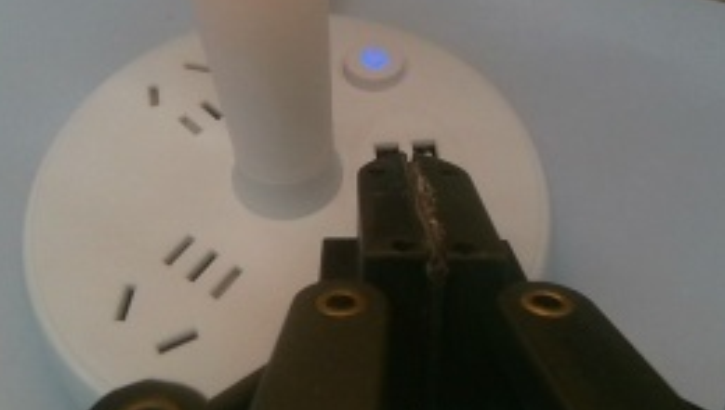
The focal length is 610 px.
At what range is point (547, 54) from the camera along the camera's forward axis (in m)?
0.205

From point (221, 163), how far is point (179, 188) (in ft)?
0.036

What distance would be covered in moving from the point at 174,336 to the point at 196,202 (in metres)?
0.030

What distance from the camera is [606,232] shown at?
165 millimetres

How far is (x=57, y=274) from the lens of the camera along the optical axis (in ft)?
0.397

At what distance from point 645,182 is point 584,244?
0.030m

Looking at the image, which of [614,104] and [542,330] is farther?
[614,104]

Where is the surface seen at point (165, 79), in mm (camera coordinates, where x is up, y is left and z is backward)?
(32, 50, -152)

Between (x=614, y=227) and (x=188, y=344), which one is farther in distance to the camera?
(x=614, y=227)

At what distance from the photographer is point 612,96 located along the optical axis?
0.195 m

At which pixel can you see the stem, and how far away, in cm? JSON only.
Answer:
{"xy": [249, 20], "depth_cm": 8.9}

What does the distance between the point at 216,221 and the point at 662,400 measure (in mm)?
93

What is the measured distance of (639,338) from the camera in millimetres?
149

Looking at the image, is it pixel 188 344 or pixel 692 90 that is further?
pixel 692 90

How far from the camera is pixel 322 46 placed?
101mm

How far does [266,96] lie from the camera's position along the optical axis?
0.339 feet

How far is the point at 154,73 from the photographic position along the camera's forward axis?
0.153m

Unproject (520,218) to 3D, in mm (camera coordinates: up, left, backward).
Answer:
(-3, -34, -131)

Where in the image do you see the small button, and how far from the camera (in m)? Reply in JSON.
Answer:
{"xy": [375, 59], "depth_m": 0.155}
